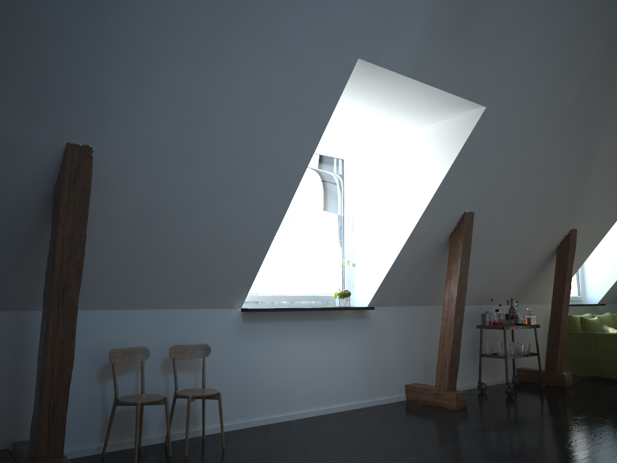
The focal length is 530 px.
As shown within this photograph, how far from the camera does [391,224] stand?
509 centimetres

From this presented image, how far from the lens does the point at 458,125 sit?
4.57 metres

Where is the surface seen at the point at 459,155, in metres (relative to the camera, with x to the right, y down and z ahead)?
(1.29, -0.65, 4.57)

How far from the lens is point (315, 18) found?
316 centimetres

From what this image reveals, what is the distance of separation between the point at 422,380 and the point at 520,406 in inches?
38.7

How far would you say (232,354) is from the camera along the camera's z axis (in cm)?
428

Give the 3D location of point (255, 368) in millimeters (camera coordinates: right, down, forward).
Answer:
(-434, 1124, 4400)

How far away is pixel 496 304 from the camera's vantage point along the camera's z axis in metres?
6.63

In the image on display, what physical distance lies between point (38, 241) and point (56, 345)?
2.12ft

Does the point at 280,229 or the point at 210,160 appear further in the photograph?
the point at 280,229

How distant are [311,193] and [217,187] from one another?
24.2ft

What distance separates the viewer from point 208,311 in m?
4.19

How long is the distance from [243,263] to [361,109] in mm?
1604

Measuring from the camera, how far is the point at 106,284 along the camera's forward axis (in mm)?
3572

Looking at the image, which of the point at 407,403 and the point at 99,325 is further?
the point at 407,403

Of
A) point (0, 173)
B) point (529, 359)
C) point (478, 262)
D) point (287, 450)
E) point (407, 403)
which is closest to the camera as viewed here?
point (0, 173)

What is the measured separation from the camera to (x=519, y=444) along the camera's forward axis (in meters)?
3.83

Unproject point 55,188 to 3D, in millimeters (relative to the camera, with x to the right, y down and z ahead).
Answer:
(-1411, -240, 2975)

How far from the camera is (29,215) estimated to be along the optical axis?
9.93 ft

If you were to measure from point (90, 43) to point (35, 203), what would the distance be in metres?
0.96

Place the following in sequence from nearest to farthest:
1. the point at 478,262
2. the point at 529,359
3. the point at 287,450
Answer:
the point at 287,450
the point at 478,262
the point at 529,359

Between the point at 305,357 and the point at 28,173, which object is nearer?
the point at 28,173

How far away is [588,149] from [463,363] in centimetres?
268
